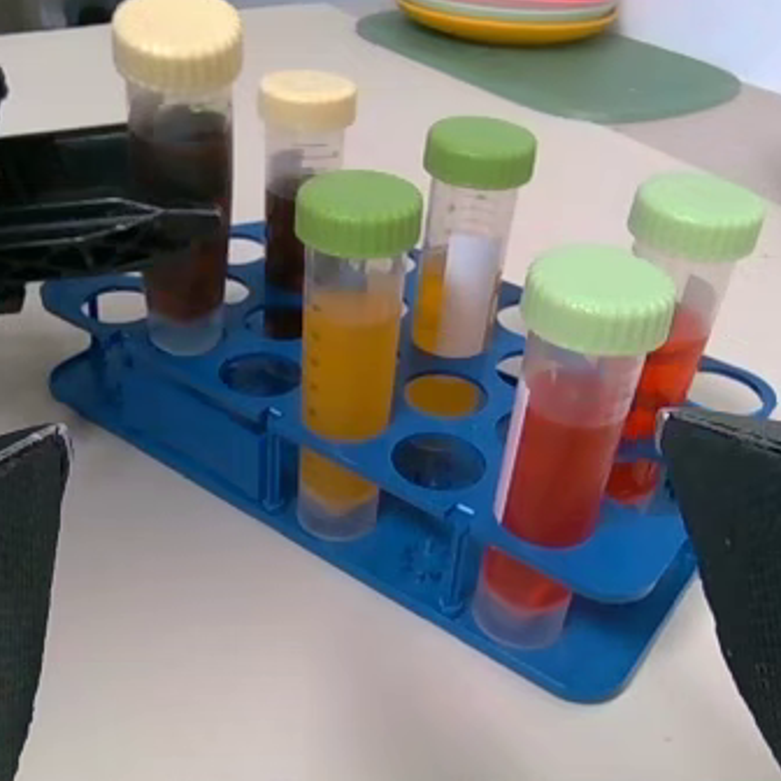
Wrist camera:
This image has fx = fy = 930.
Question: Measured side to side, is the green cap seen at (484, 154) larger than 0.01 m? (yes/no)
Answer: Yes.

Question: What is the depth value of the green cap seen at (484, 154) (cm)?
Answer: 29 cm.

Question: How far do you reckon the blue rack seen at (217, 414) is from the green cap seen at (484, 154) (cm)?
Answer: 12 cm.

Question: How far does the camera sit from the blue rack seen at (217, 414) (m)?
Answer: 0.32 m.

